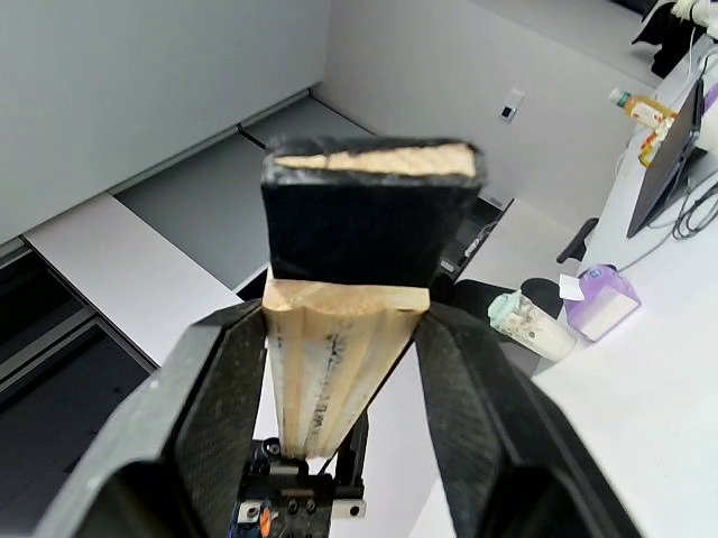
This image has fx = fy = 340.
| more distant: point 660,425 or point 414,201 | Point 660,425 |
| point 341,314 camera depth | 8 cm |
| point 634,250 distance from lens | 70 cm |
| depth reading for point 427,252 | 8 cm |
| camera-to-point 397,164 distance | 7 cm |
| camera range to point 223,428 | 7 cm |
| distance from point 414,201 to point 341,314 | 3 cm |
